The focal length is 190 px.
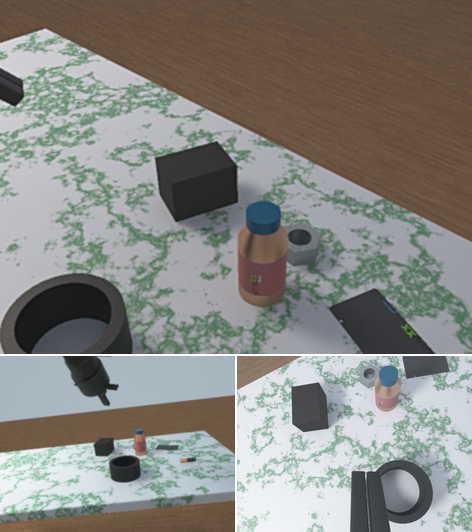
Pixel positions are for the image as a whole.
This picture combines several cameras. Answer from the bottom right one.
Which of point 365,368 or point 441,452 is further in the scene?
point 365,368

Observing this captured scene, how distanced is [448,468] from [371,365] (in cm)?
25.0

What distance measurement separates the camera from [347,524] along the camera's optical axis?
0.341 meters

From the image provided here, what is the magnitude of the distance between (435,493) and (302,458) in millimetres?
258

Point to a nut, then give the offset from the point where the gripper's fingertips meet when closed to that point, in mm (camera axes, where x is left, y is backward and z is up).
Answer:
[367,372], offset (-20, -263, 174)

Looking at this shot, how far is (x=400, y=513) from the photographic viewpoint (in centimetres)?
31.4

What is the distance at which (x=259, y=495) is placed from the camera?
1.230 feet

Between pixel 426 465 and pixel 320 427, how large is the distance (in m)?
0.213

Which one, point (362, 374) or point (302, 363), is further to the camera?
point (302, 363)

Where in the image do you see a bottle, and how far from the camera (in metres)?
[387, 388], 0.306 metres

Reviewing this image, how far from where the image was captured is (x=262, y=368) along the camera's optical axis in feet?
4.103

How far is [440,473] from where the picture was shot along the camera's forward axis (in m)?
0.340

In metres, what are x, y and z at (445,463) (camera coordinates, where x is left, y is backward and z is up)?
(-0.166, -0.343, -0.034)

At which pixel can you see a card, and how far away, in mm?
[424, 365], 392 mm

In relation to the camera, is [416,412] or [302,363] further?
[302,363]

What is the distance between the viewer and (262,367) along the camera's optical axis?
1.253 metres

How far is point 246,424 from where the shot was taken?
41.6cm

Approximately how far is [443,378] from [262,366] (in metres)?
1.239

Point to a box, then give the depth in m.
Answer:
[309,408], 0.345 m

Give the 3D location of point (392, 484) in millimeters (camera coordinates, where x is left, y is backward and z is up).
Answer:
(-70, -347, -74)

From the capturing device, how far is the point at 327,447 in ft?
1.245
